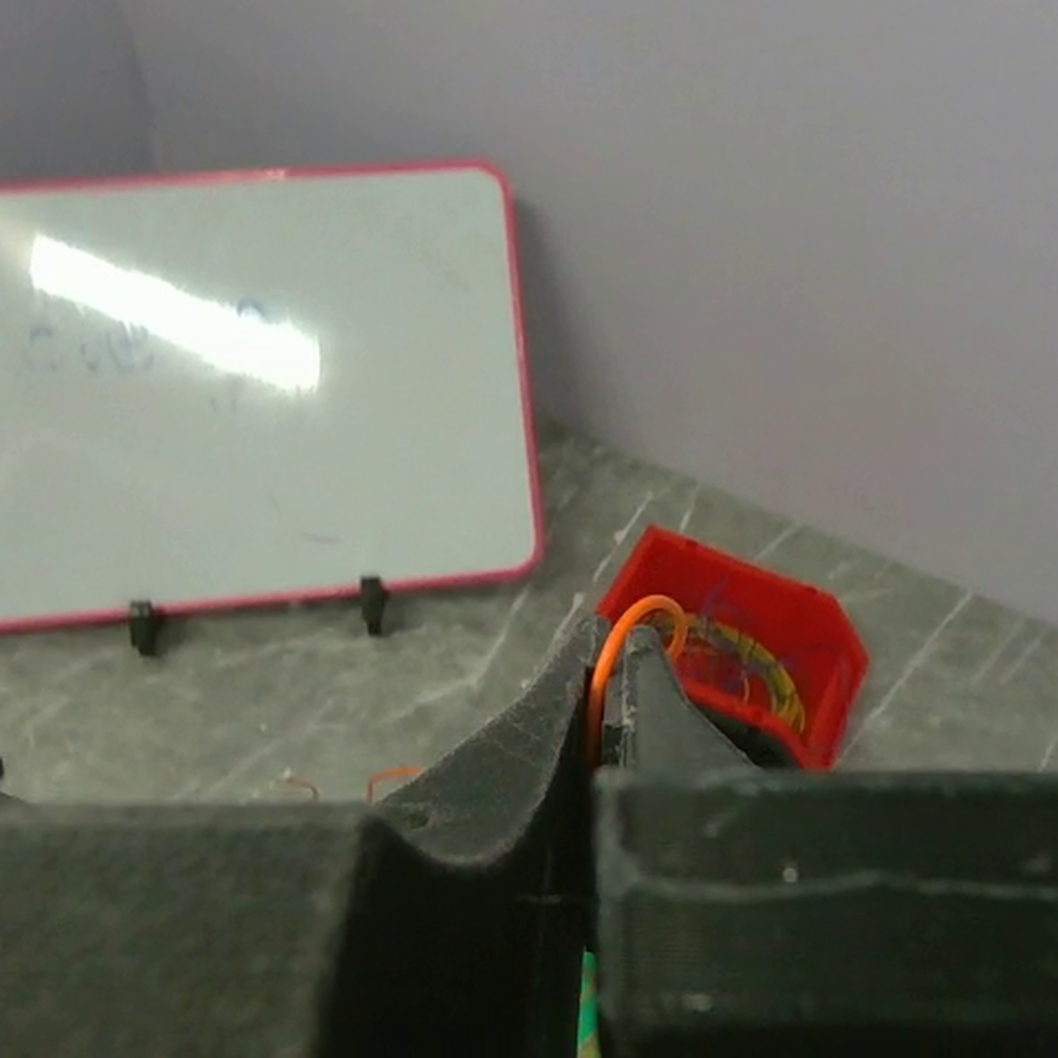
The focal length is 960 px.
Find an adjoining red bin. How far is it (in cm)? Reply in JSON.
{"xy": [750, 600], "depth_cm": 68.2}
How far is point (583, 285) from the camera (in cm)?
75.3
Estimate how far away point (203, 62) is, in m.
0.77
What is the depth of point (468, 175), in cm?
68.3
